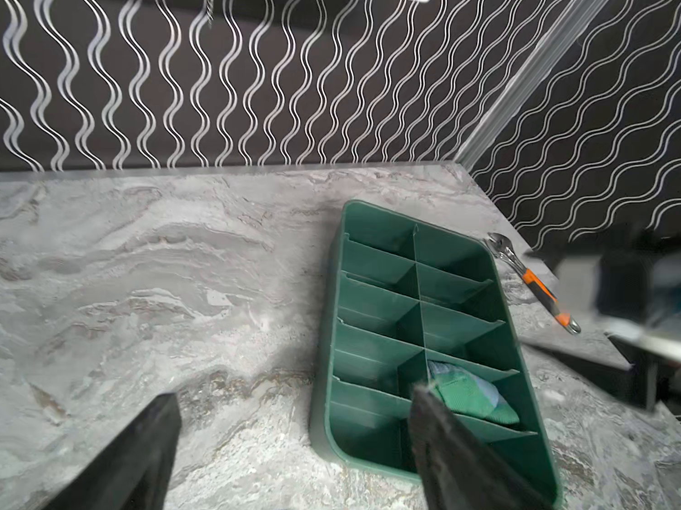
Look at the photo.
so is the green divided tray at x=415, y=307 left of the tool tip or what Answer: Nope
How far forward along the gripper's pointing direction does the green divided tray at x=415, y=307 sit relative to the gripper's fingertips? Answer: 25.7 centimetres
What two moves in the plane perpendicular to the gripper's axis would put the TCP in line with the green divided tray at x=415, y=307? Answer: Right by 15.7 centimetres, then down by 16.4 centimetres
